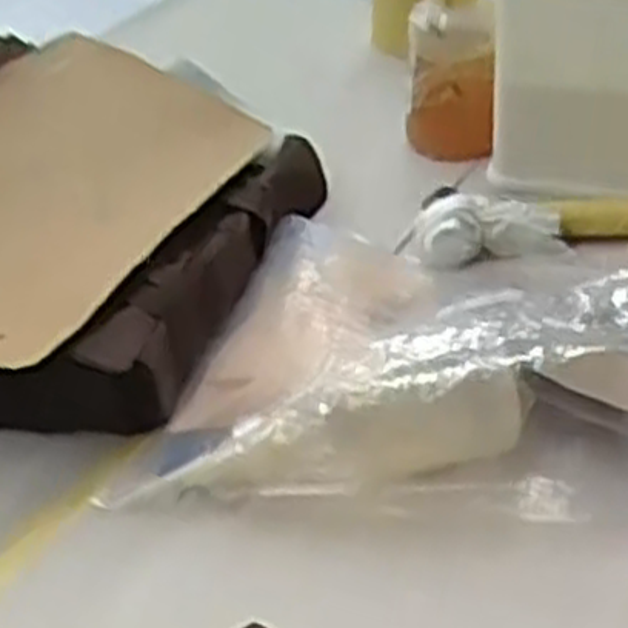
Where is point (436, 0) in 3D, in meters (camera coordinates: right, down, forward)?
(0.084, -0.210, 0.819)

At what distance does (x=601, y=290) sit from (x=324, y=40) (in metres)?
0.540

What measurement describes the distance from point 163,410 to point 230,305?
105mm

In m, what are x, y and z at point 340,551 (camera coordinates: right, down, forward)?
(0.011, 0.099, 0.489)

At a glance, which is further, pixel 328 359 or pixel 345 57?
pixel 345 57

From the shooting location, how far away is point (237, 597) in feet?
1.579

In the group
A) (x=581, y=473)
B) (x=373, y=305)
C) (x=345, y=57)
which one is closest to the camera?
(x=581, y=473)

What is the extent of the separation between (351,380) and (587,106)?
30.3 cm

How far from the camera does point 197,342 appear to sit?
0.627 metres

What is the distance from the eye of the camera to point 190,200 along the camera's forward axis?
66.7cm

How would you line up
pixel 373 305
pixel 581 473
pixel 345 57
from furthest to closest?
pixel 345 57, pixel 373 305, pixel 581 473

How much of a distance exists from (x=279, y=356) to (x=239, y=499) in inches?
2.93

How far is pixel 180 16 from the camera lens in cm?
108.0

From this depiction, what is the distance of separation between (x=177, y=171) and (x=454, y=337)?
0.226 meters

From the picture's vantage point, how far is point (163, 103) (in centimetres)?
70.3

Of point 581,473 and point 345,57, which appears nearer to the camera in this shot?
point 581,473

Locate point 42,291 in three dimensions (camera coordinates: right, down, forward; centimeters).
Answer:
(-12.5, -0.9, 56.7)

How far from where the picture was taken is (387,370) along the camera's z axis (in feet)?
1.672

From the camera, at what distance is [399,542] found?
19.15 inches

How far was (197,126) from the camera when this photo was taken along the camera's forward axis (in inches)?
27.88

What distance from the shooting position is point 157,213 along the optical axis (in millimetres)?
647

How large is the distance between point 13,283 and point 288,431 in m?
0.153
